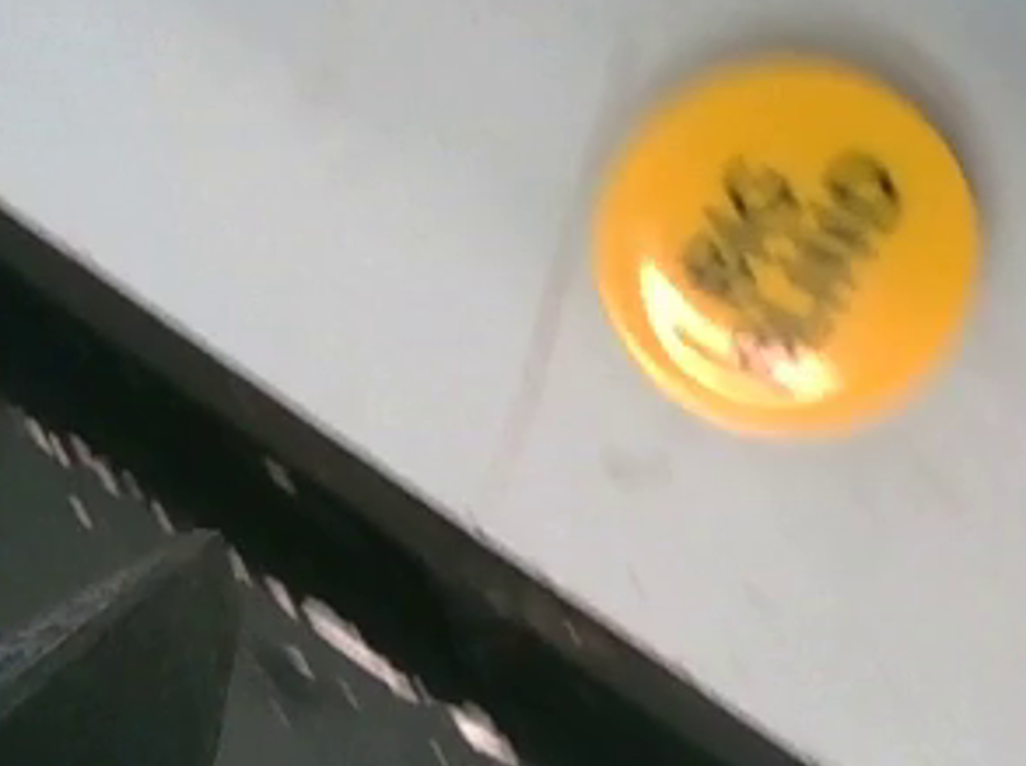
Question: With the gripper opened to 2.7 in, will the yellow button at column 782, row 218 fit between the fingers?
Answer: Yes.

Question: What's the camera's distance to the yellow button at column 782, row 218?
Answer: 19.4 cm.

